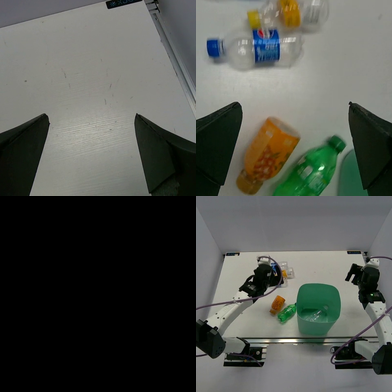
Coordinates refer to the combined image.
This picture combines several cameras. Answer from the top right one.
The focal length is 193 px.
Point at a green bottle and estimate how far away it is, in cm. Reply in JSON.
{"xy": [307, 174], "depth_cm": 30.6}
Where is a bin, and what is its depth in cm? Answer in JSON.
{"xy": [345, 184], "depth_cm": 36.6}
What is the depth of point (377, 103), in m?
0.415
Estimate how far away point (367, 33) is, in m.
0.431
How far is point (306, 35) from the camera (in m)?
0.389
